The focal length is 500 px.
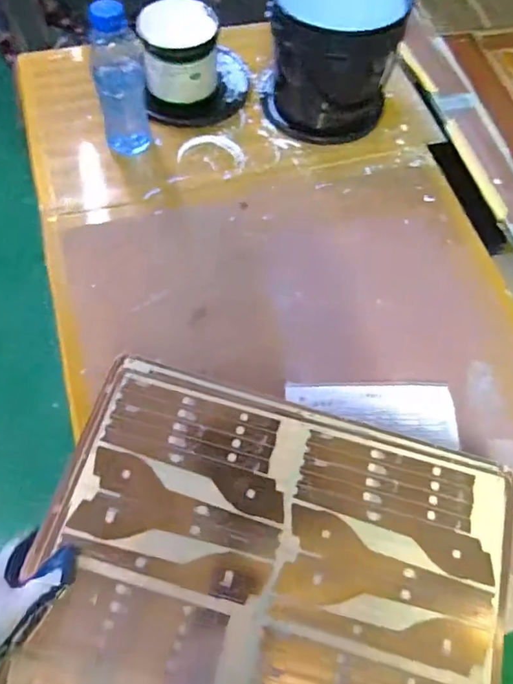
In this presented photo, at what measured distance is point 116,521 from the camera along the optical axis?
0.500 meters

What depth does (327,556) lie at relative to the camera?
1.629ft

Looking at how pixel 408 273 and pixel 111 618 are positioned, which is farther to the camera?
pixel 408 273

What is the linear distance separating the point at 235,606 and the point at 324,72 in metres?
0.738

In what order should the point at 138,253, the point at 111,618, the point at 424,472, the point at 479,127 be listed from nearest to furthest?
the point at 111,618 < the point at 424,472 < the point at 138,253 < the point at 479,127

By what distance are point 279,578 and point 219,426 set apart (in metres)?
0.162

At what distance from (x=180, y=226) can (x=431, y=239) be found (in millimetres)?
371

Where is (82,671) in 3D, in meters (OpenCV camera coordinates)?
(-0.155, 0.294, 0.442)

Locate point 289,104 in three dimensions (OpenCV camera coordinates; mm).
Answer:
(53, -383, 819)

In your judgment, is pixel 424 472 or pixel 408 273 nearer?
pixel 424 472

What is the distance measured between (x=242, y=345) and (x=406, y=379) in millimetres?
230

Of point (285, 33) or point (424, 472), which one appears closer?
point (424, 472)

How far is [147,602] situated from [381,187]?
2.211 ft

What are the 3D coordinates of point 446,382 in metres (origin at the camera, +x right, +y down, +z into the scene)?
(0.252, 0.054, 0.677)

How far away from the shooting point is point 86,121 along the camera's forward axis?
0.822 m

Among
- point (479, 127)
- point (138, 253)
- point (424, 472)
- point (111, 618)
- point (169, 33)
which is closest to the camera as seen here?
point (111, 618)

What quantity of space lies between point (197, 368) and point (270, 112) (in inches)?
18.53

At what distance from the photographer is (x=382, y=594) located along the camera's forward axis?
0.485 meters

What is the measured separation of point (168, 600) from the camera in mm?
474

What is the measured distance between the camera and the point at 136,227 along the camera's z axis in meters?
0.698

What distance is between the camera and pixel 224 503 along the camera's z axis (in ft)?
1.689

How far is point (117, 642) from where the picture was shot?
456 mm

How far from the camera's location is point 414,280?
0.721 metres
